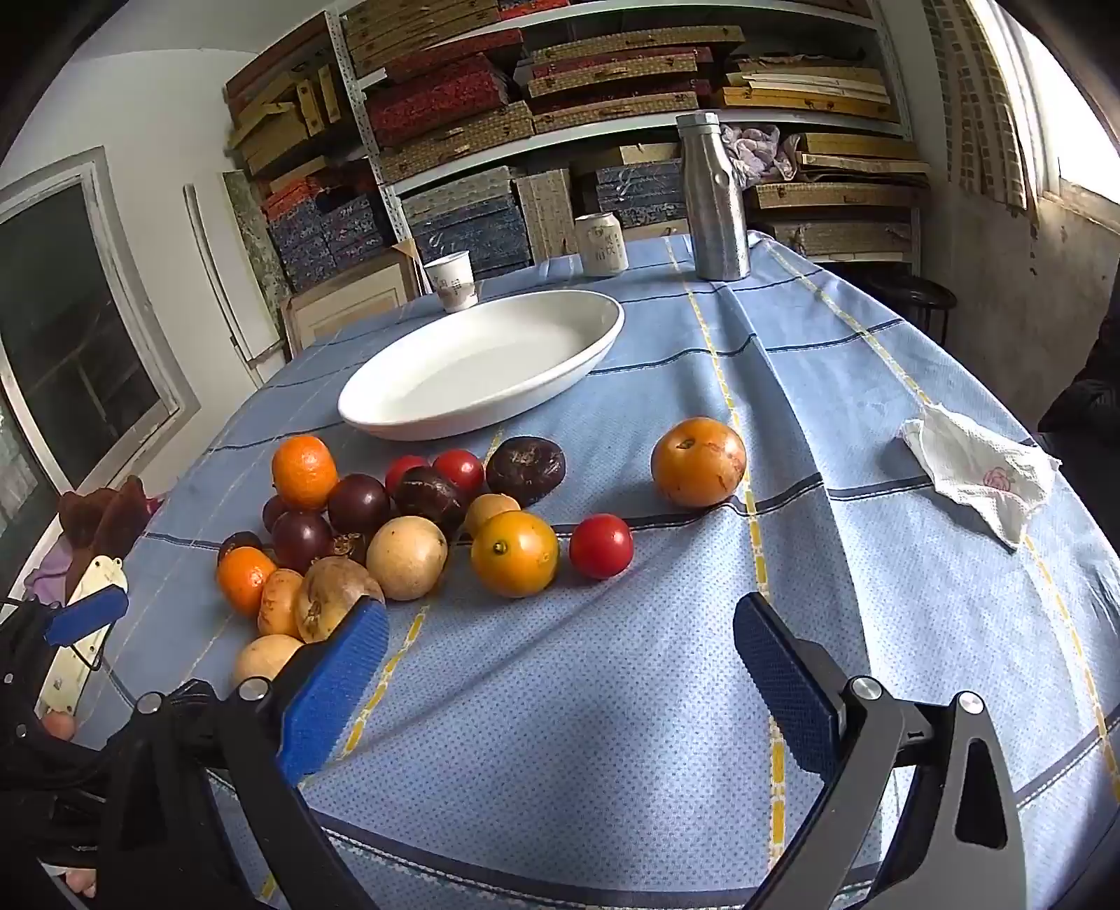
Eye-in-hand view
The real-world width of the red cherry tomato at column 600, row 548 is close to 26 millimeters.
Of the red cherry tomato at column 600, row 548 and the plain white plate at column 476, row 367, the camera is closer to the red cherry tomato.
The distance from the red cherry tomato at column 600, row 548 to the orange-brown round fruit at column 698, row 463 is 55 millimeters.
